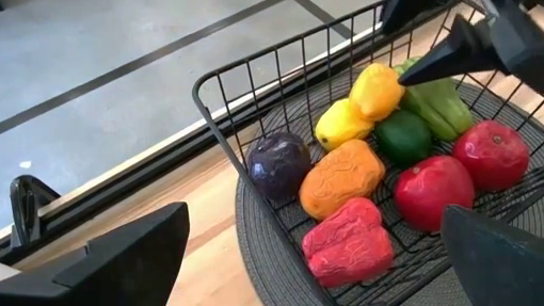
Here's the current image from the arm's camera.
1. distance from camera to the spot at column 132, row 96?
roughly 1.64 meters
2. Quick one: the spot at column 302, row 176 or the spot at column 2, row 19, which is farther out from the camera?
the spot at column 2, row 19
3. Camera distance of the spot at column 122, row 30?
roughly 1.93 meters
4. How far are the spot at column 477, row 286 and the spot at column 72, row 29 from each other?
roughly 2.32 meters
5. Quick check: how far is the spot at column 19, row 99 from the spot at column 132, row 96?
roughly 0.54 meters
